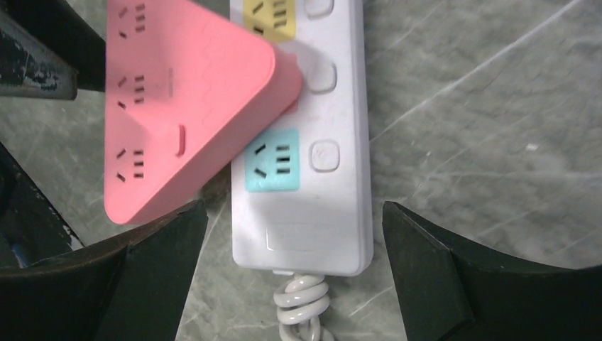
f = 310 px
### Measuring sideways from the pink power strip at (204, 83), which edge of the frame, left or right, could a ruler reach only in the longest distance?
right

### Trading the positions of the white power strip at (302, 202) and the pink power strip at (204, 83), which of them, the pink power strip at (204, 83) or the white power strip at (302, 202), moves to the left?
the white power strip

